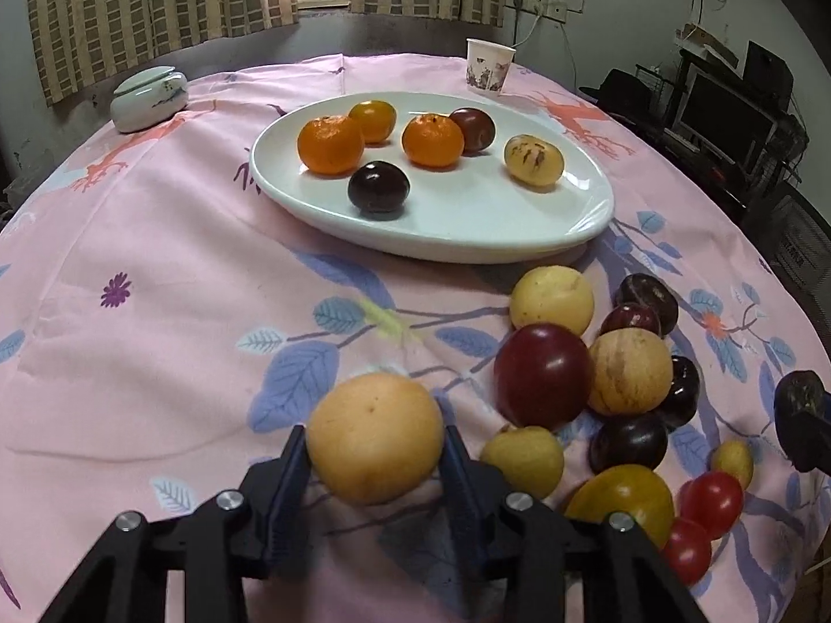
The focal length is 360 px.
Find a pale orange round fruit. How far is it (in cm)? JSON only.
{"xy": [374, 416], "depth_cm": 10.2}
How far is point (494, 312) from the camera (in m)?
0.164
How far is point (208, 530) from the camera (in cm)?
6.5
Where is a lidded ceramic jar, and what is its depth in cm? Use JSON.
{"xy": [149, 101], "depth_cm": 35.8}
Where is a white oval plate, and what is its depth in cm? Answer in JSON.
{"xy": [489, 248], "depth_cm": 14.4}
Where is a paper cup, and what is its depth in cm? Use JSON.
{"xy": [489, 66], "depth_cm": 36.5}
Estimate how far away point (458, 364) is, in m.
0.148
